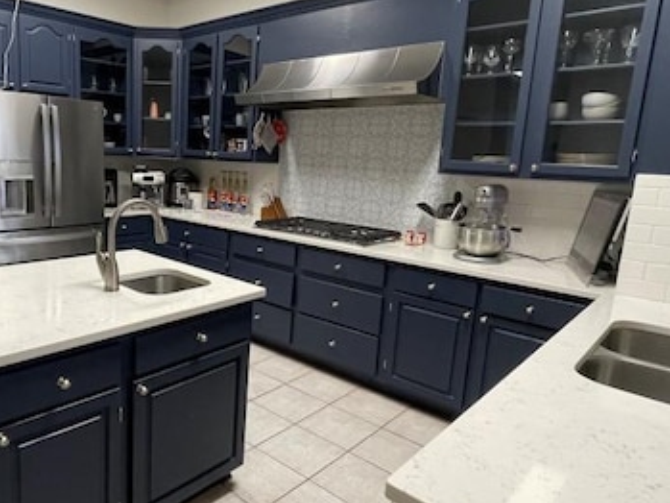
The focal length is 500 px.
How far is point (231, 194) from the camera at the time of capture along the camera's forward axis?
4356 millimetres

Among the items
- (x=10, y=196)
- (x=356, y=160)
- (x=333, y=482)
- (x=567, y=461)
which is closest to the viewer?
(x=567, y=461)

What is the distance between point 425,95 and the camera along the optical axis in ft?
9.69

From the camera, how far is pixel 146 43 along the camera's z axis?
4014mm

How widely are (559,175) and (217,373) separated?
6.46 feet

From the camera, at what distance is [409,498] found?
85cm

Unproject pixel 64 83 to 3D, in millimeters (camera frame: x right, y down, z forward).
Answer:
(-2134, -1329, 3526)

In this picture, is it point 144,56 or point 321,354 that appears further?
point 144,56

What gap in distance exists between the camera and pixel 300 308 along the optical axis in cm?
334

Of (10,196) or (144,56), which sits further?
(144,56)

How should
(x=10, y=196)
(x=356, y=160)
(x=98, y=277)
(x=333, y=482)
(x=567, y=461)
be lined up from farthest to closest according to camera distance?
(x=356, y=160), (x=10, y=196), (x=333, y=482), (x=98, y=277), (x=567, y=461)

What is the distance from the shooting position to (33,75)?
10.8 ft

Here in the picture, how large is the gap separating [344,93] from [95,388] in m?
2.24

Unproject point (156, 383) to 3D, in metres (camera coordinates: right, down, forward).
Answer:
(-0.61, 0.45, 1.61)

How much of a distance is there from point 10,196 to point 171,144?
155 centimetres

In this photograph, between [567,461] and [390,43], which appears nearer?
[567,461]

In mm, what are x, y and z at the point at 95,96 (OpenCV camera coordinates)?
(-2079, -1341, 3928)

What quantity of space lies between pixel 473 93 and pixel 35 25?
306 cm

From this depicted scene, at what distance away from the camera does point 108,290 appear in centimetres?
172

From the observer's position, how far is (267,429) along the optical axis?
8.57ft

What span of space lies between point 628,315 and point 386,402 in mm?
1428

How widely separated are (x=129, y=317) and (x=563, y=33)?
2.50 m

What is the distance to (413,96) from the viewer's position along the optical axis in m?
2.92
